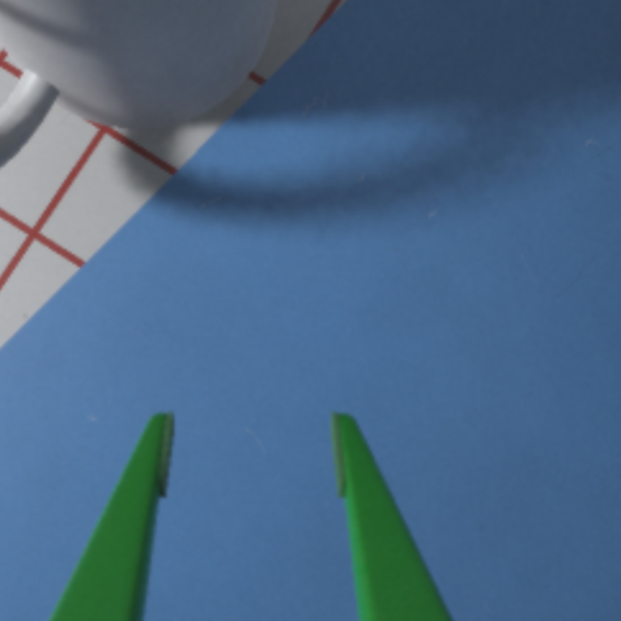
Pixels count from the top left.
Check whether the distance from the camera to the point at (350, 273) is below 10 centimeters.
No.

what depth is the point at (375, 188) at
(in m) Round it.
0.23 meters.

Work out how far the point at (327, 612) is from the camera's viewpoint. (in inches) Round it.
9 inches.

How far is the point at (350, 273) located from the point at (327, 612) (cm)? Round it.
9 centimeters.

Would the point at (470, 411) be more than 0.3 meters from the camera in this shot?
No.

